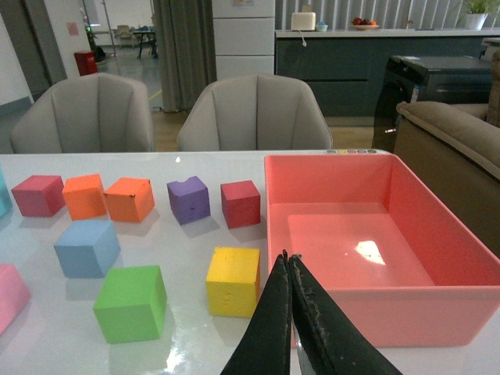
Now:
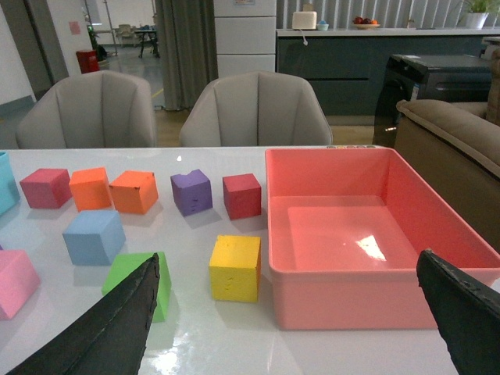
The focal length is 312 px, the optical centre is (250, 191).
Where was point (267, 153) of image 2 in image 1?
[266, 159]
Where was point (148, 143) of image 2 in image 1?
[145, 147]
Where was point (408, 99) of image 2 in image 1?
[408, 101]
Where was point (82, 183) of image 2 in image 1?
[76, 191]
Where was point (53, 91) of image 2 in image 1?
[48, 95]
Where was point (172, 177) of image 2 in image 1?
[168, 185]
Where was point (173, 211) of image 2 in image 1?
[169, 219]
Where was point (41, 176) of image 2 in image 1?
[33, 184]
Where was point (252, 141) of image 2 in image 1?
[251, 145]
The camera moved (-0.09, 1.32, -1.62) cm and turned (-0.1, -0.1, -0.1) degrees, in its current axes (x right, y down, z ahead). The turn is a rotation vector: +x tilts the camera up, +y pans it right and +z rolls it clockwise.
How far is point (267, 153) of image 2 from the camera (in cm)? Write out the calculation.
Match in image 1: (266, 159)
Lens distortion: small
Without the rotation = (266, 159) rotated by (0.1, 0.1, 0.1) degrees = (267, 158)
Parallax in y = 158 − 153 = 5 px, too small to triangulate
Depth ≈ 58.7 cm
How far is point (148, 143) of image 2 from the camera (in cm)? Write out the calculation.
Match in image 1: (145, 147)
Lens distortion: small
Without the rotation = (145, 147) rotated by (0.1, 0.1, 0.1) degrees = (146, 146)
Parallax in y = 146 − 143 = 3 px, too small to triangulate
Depth ≈ 101.1 cm
